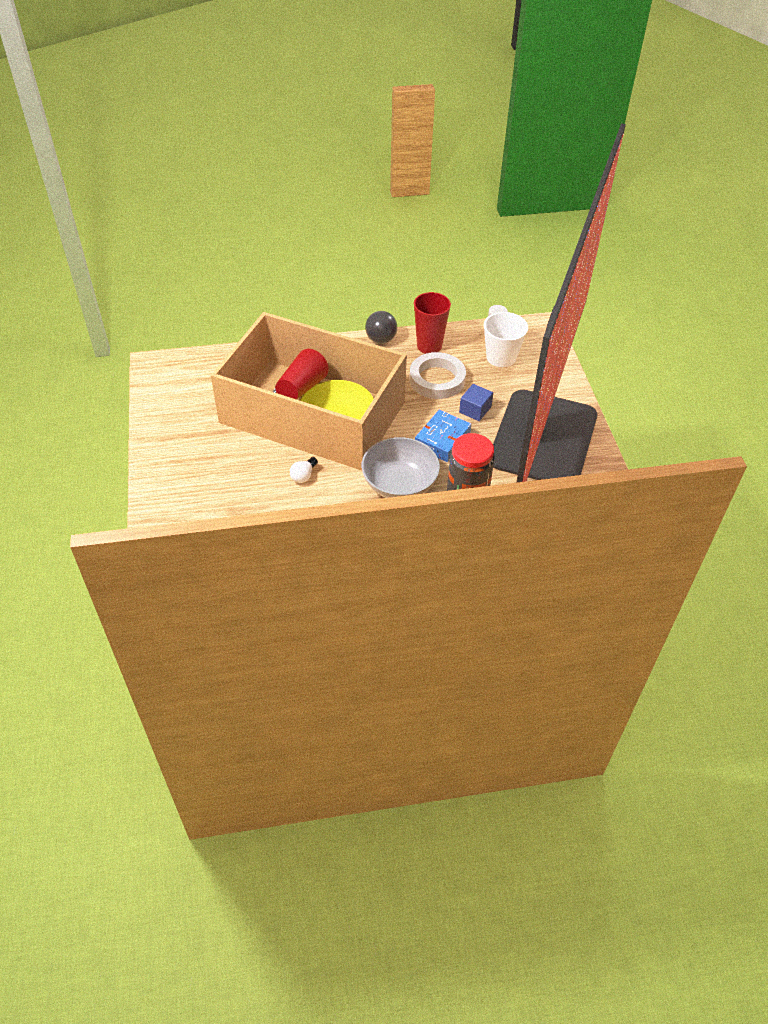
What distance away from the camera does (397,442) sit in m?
1.67

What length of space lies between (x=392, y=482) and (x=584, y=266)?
0.49 meters

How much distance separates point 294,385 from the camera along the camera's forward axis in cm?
168.2

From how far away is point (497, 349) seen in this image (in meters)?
1.82

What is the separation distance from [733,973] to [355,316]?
2.18m

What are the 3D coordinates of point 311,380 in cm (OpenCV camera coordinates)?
(-13.5, -24.5, 171.9)

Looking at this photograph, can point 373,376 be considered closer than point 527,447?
No

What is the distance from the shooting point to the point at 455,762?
189.2 centimetres

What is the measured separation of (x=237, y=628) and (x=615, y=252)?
251.3cm

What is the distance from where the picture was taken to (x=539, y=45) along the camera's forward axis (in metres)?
3.02

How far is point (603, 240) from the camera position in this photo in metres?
3.41

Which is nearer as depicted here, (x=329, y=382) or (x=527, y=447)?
(x=527, y=447)

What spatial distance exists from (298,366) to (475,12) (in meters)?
3.79

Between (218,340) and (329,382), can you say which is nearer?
(329,382)

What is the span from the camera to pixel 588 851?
196.6 centimetres

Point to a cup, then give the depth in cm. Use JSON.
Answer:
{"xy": [302, 374], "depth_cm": 170.3}

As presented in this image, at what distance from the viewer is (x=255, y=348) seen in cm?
178.0

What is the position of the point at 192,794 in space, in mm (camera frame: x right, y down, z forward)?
(-375, 553, 1802)
